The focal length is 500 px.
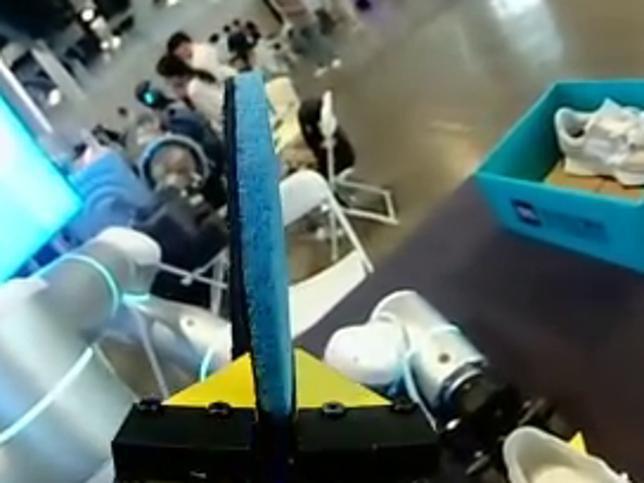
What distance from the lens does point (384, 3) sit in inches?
268.17

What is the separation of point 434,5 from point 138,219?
16.220 ft

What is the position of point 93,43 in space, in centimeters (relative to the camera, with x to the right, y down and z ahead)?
(-350.6, -297.6, 664.6)

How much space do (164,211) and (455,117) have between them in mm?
2133

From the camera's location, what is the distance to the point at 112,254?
618 mm

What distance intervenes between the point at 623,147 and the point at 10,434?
0.921m

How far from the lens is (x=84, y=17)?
20.942 feet

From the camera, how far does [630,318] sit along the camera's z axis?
0.604 meters

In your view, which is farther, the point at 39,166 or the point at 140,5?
the point at 140,5

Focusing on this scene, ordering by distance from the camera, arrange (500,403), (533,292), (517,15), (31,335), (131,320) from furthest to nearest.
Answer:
(517,15) → (533,292) → (131,320) → (500,403) → (31,335)

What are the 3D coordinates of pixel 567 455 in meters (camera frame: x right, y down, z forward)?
(0.261, 0.235, 0.452)

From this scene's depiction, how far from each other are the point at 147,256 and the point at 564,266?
0.661 meters

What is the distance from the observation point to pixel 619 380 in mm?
551

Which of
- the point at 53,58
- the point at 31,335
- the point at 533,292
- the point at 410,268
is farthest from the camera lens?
the point at 53,58

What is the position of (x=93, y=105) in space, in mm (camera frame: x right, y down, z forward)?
(-3316, -1920, 6507)

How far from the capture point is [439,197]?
2816 millimetres

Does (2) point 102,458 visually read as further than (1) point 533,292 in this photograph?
No

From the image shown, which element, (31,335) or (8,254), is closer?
(31,335)

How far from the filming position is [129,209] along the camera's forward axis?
9.669ft

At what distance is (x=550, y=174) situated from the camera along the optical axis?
93.7 centimetres

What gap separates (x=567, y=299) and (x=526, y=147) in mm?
335

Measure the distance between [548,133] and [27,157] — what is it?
172.3cm

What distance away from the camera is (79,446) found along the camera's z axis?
330mm
